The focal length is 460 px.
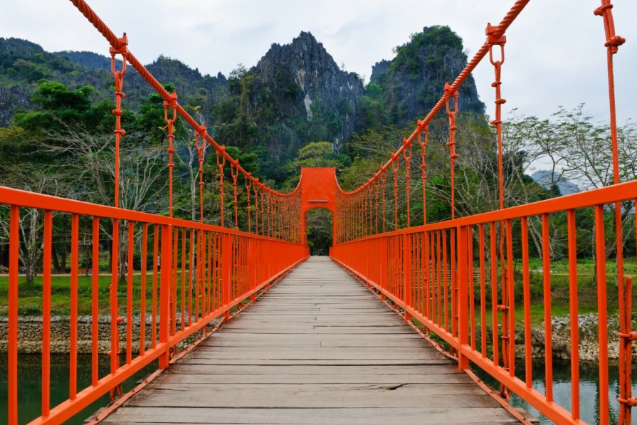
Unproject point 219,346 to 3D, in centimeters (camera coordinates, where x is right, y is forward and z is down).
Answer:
(-53, 245, 72)

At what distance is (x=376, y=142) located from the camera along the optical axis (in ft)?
50.6

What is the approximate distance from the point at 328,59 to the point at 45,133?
38107mm

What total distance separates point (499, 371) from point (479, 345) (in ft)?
29.0

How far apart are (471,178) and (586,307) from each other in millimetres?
4184

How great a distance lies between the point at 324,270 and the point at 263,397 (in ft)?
23.1

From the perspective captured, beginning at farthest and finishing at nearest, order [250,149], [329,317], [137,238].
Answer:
[250,149], [137,238], [329,317]

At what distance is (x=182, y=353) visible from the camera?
2.23 metres

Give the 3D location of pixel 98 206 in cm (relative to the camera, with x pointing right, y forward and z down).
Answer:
(-65, 135, -2)

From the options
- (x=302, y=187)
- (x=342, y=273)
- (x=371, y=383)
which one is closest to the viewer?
(x=371, y=383)

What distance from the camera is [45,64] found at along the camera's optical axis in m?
38.6

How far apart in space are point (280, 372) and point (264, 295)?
2882 millimetres

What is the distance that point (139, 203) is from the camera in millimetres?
11668

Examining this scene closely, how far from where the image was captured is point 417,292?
2.87 m

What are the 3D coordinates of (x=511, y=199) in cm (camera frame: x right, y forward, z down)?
(464, 1097, -31)

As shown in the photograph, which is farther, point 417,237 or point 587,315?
point 587,315

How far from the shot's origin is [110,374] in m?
1.48

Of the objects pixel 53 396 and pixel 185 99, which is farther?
pixel 185 99

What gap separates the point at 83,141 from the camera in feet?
41.6

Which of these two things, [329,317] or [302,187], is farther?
[302,187]

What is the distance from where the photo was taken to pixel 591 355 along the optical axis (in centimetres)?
908

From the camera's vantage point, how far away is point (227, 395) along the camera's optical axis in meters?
1.67

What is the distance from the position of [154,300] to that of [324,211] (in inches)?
950
